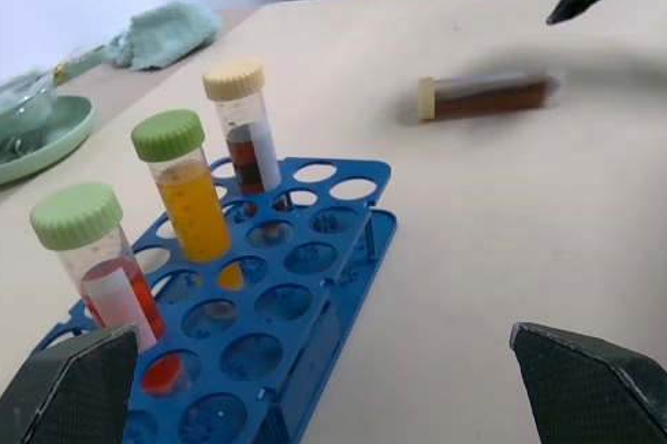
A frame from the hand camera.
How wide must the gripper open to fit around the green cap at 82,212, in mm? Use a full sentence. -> From the image, the width of the green cap at 82,212 is estimated at 32 mm.
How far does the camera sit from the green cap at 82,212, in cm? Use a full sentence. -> Seen from the camera, the green cap at 82,212 lies at a depth of 20.1 cm.
